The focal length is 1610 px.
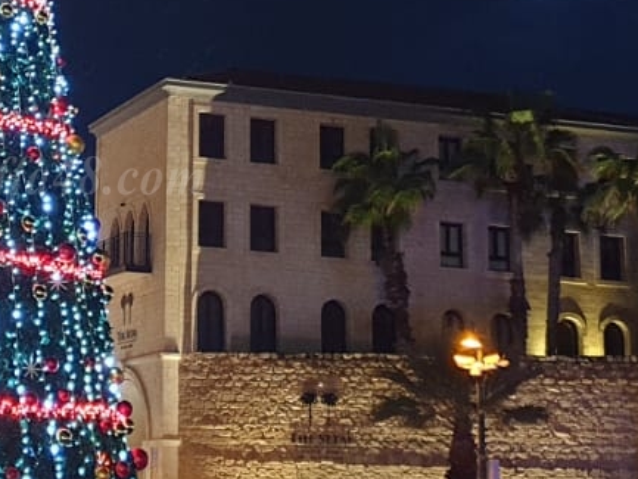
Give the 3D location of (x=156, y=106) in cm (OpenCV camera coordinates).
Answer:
(-462, -381, 4637)

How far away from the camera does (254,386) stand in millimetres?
43826

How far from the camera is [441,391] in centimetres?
4188

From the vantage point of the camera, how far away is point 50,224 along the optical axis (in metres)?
15.2

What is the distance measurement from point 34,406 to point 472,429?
2759 cm

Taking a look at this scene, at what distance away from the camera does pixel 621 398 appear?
1764 inches

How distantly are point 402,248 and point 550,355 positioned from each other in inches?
198

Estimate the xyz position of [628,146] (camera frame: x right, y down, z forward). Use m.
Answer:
(9.44, -2.95, 53.28)

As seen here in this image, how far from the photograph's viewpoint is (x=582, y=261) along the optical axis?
51158 millimetres

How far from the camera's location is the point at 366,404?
1735 inches

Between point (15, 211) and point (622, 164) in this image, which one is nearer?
point (15, 211)

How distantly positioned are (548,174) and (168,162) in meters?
10.6

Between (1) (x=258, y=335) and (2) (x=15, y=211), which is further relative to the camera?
(1) (x=258, y=335)

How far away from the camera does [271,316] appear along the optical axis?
4658cm

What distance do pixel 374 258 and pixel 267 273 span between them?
141 inches

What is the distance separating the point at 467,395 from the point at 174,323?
8.81 metres

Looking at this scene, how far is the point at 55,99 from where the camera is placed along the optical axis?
15.5 meters

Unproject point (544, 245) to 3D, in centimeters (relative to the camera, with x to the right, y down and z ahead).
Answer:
(657, 14, 5068)

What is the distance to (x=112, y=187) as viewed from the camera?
1932 inches

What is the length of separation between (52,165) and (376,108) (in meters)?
34.1
